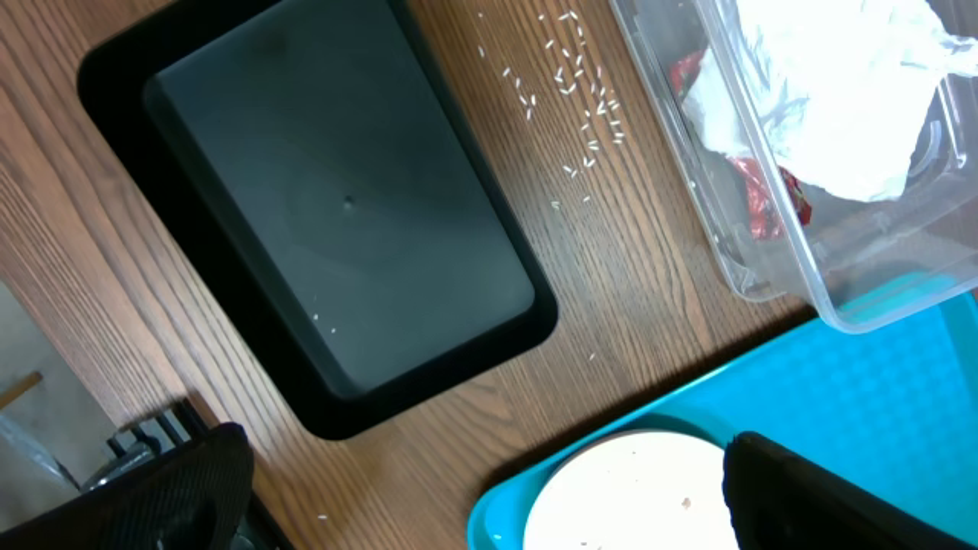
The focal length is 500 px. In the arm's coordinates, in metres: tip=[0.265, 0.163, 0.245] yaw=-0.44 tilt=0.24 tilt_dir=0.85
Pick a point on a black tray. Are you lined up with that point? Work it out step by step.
Black tray: at (456, 333)
Spot straight below the gripper: (465, 245)
Gap right in the image ≈ -0.007 m
Gap up in the image ≈ -0.064 m
Image right, in the arm's axes = (cos(yaw), sin(yaw)) = (cos(-0.44), sin(-0.44)) = (0.905, -0.426)
Image up, in the arm's axes = (-sin(yaw), cos(yaw)) = (0.426, 0.905)
Move = gap right · image right + gap up · image up = -0.007 · (0.905, -0.426) + (-0.064) · (0.426, 0.905) = (-0.034, -0.055) m
New position = tip + move = (0.265, 0.163) + (-0.034, -0.055) = (0.231, 0.108) m
Distance to move = √((-0.034)² + (-0.055)²) = 0.065 m
Lined up (within 0.02 m)? 0.065 ≥ 0.02, so no
